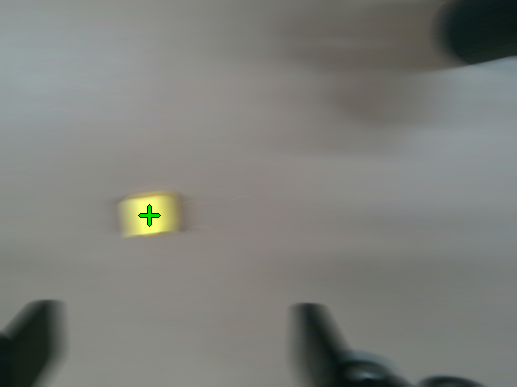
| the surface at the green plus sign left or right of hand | left |
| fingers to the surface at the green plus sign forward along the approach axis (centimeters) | 37.0 |
